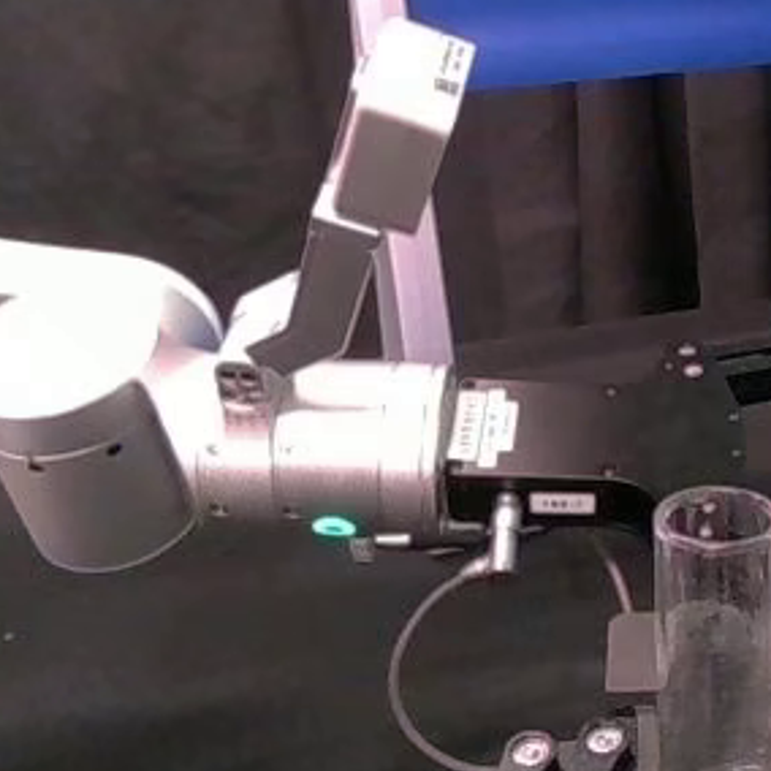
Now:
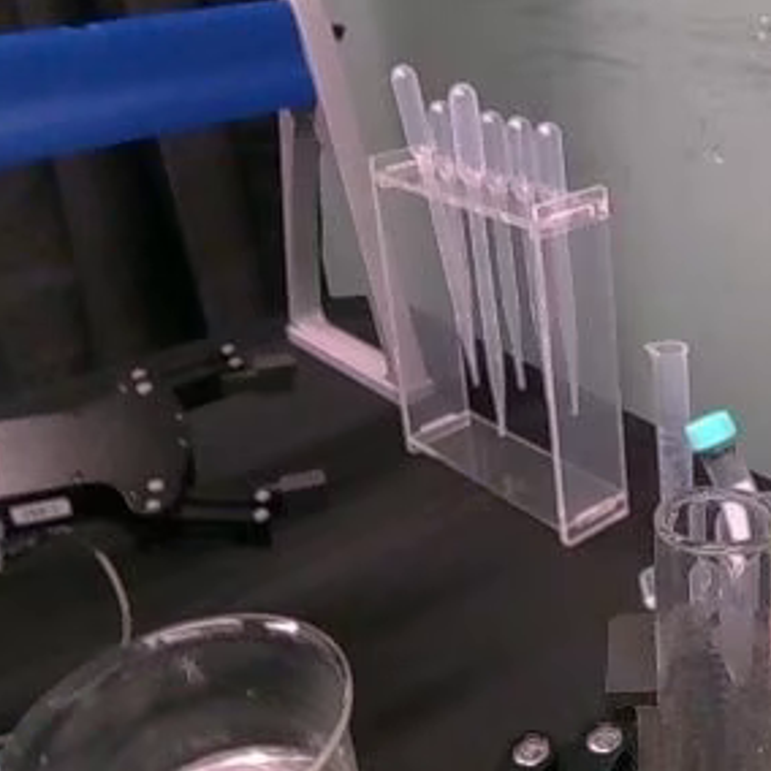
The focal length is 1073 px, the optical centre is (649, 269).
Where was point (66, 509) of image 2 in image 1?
[590, 506]
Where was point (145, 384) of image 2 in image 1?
[694, 365]
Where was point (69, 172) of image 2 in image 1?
[589, 109]
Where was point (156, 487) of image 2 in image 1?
[709, 509]
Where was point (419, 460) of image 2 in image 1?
out of view
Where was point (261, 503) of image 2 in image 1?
out of view
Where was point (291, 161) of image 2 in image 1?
out of view
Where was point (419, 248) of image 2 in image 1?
out of view
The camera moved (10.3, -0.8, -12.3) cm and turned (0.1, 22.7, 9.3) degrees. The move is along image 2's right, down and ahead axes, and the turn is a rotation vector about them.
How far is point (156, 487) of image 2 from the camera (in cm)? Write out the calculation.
Match in image 1: (709, 509)
Lens distortion: small
With the camera's turn undone = (709, 509) rotated by (-0.1, -22.7, -9.3) degrees = (313, 546)
Disparity in x = 313 - 156 = 157 px
Pixels from centre = 313 - 649 = -336 px
Depth = (focal length × move right - pixels from centre × move ahead) / disparity = (1073 × 10.3 - (-336) × (-12.3)) / 157 = (11051.9 - 4132.8) / 157 = 6919.1 / 157 = 44.1 cm
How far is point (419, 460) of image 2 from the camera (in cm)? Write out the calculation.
Match in image 1: out of view, so can't triangulate
Estimated depth ≈ 67.9 cm
